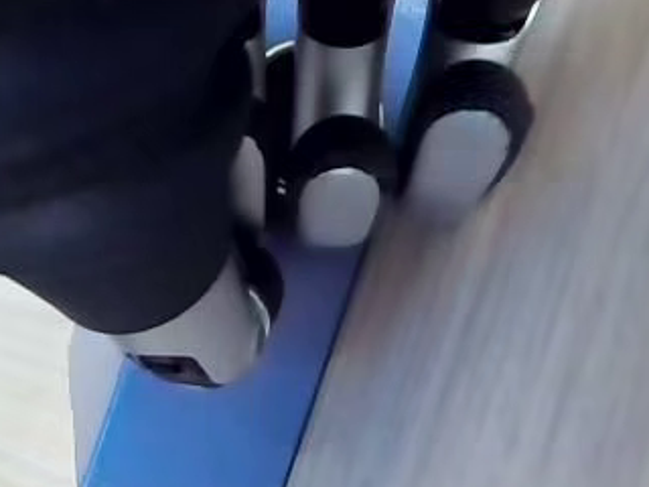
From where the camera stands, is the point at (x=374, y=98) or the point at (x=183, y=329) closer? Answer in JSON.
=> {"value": "point at (x=183, y=329)"}
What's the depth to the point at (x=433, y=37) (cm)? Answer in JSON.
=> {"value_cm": 11.2}
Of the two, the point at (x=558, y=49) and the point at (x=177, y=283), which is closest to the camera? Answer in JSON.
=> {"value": "point at (x=177, y=283)"}
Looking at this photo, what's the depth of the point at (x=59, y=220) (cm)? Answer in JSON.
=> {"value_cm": 5.7}
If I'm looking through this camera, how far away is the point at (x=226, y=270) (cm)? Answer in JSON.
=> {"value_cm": 8.7}
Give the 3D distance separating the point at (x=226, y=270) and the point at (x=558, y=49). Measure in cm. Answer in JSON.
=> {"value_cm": 8.1}
